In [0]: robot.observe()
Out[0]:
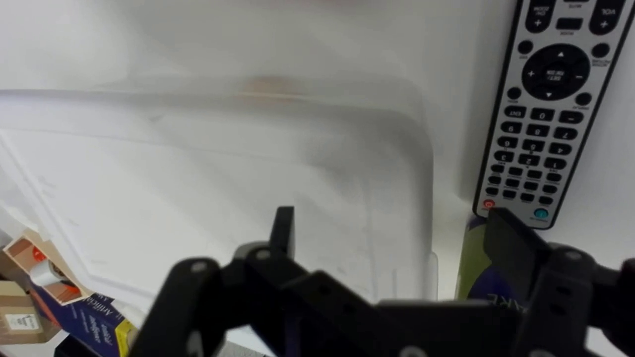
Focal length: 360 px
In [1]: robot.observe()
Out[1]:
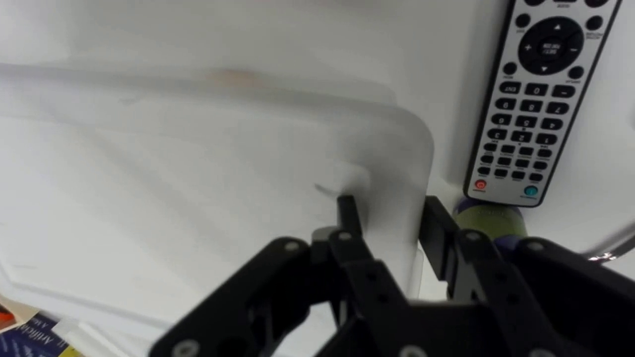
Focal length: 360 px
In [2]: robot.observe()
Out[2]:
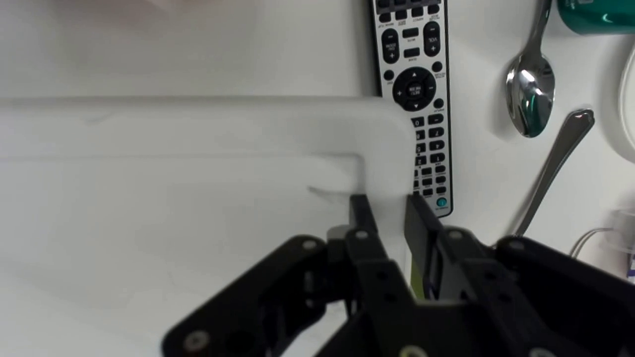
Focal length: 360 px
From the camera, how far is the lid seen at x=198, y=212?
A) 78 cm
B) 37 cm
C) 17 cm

C) 17 cm

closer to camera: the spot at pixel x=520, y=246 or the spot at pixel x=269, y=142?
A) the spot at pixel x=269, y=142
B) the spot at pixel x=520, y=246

B) the spot at pixel x=520, y=246

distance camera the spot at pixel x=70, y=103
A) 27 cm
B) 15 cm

B) 15 cm

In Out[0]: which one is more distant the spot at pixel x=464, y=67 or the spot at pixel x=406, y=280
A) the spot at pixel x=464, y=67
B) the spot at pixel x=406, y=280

A) the spot at pixel x=464, y=67

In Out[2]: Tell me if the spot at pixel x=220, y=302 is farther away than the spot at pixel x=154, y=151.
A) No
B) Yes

A) No

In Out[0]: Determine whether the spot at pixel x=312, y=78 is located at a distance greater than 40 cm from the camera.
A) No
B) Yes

A) No

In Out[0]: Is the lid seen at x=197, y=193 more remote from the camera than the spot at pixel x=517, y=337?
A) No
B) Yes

B) Yes

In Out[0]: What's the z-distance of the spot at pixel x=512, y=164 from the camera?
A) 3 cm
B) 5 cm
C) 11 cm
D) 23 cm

D) 23 cm

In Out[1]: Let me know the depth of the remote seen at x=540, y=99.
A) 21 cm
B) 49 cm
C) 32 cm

A) 21 cm

